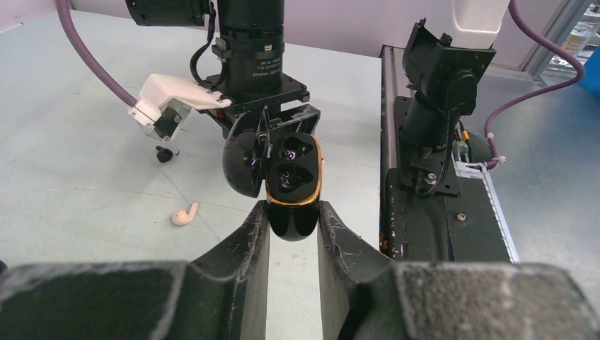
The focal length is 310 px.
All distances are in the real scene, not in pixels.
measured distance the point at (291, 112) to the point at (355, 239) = 0.225 m.
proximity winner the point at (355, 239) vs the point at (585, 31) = The point at (355, 239).
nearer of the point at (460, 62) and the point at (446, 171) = The point at (460, 62).
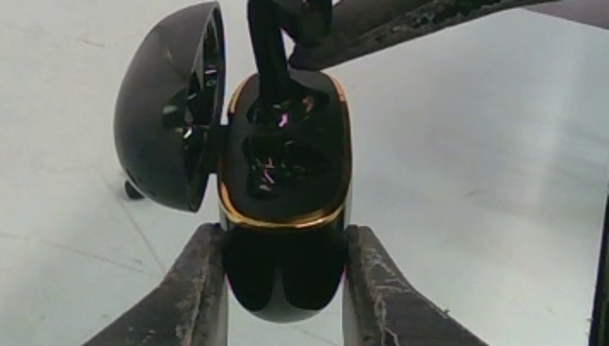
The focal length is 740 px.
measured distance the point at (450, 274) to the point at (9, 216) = 0.247 m.
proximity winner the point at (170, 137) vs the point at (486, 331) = The point at (170, 137).
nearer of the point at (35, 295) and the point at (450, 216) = The point at (35, 295).
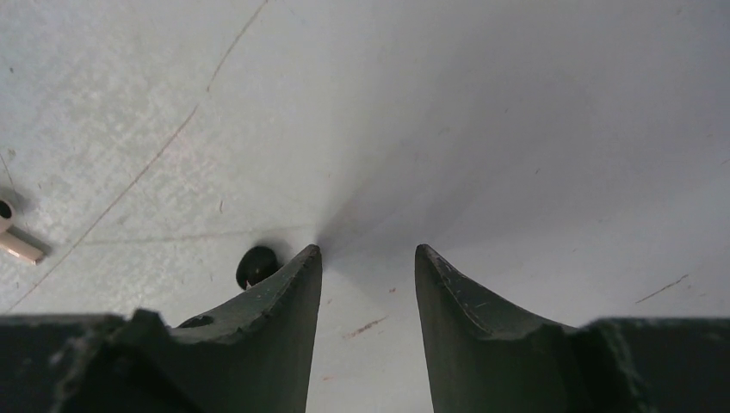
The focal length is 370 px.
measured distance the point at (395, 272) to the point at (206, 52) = 0.109 m.
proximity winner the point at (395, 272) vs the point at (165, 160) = The point at (165, 160).
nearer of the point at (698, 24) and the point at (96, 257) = The point at (698, 24).
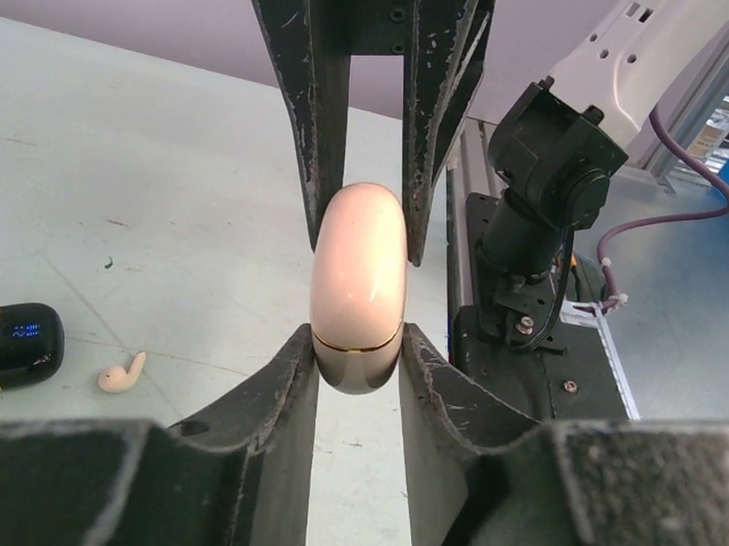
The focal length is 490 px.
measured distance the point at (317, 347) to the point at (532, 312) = 0.301 m.
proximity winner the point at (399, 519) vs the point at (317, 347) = The point at (317, 347).
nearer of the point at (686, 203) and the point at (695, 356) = The point at (695, 356).
